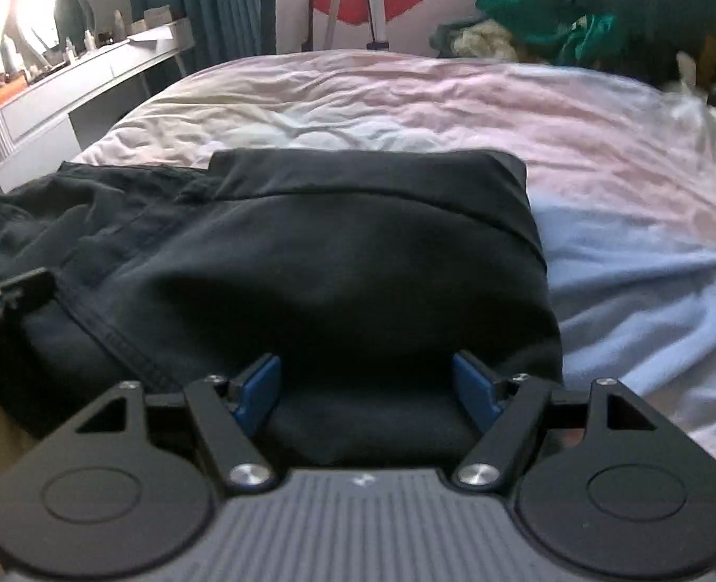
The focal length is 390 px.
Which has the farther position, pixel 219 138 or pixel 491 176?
pixel 219 138

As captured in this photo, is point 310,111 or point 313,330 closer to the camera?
point 313,330

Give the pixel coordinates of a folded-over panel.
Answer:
[370, 174]

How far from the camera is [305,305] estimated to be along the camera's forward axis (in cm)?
15.4

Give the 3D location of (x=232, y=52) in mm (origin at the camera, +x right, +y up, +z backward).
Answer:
(-651, 1206, -1675)

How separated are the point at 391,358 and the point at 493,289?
0.163 ft

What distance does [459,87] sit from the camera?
0.456 m

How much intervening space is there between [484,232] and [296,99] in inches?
17.18

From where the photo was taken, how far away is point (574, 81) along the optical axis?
461 mm

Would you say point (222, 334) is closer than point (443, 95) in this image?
Yes

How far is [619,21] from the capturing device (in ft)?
2.901

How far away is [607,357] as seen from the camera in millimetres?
179

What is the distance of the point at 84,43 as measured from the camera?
49.42 inches

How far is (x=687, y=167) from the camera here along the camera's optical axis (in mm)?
346

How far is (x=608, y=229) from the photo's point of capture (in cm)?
26.4

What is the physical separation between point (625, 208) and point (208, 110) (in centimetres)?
53.7

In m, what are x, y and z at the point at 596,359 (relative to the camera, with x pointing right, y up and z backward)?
(0.126, -0.037, -0.180)

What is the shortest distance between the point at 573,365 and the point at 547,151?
0.874ft
